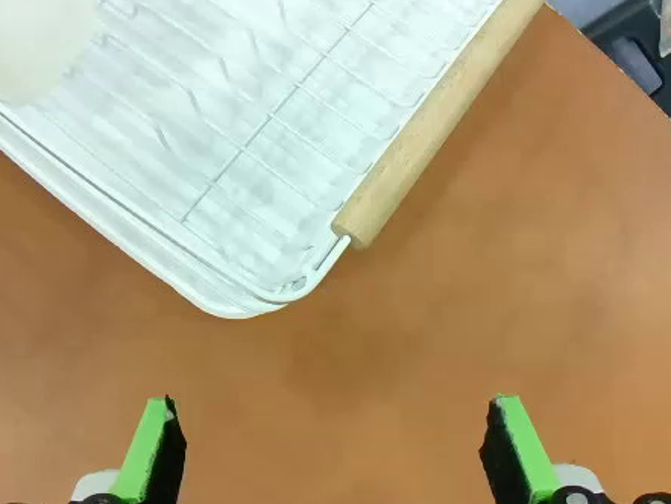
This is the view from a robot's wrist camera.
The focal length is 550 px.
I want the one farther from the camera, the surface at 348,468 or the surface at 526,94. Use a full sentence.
Between the surface at 348,468 and the surface at 526,94, the one lying at greater depth is the surface at 526,94.

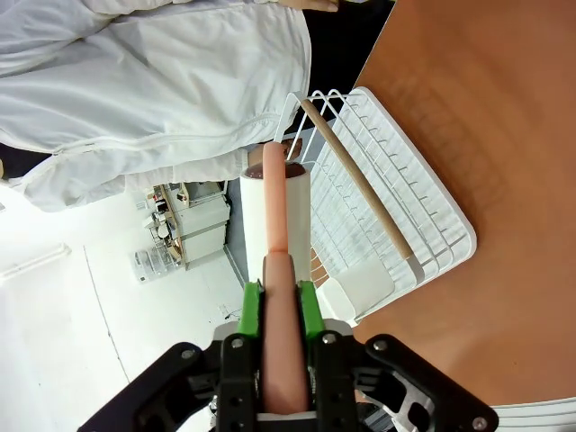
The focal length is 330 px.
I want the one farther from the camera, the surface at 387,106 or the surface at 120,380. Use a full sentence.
Between the surface at 387,106 and the surface at 120,380, the one lying at greater depth is the surface at 120,380.

